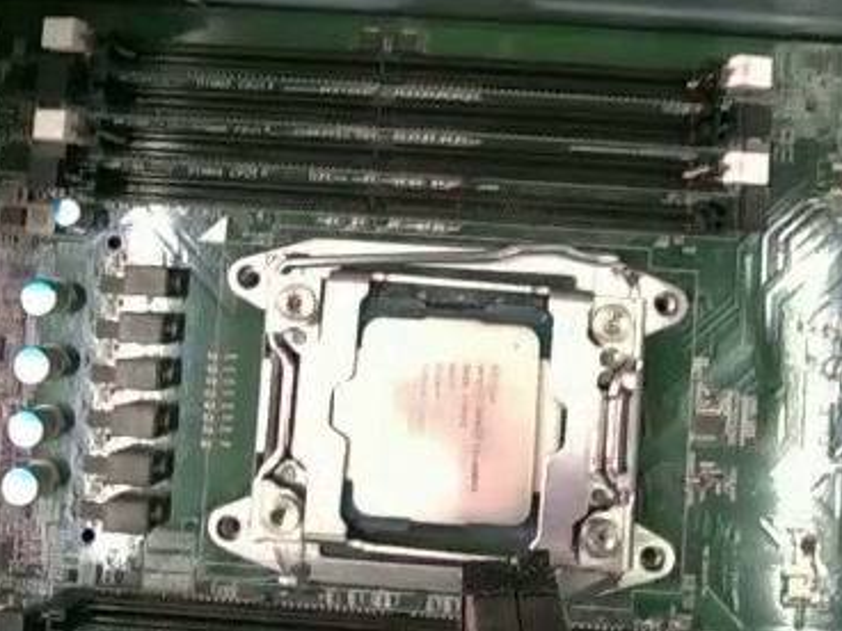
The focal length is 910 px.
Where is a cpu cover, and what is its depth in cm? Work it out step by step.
Pixel: (582, 414)
Opposite edges: (260, 406), (637, 423)
Size in the image = √((637 - 260)² + (423 - 406)²) = 377 px
Actual size ≈ 8.2 cm
Distance from the camera = focal length · actual size / size in the image = 910 · 8.2 / 377 = 19.8 cm
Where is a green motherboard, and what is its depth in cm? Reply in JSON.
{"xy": [829, 444], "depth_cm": 20.1}
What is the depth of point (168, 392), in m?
0.203
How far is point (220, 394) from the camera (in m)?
0.204
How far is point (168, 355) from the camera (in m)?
0.204
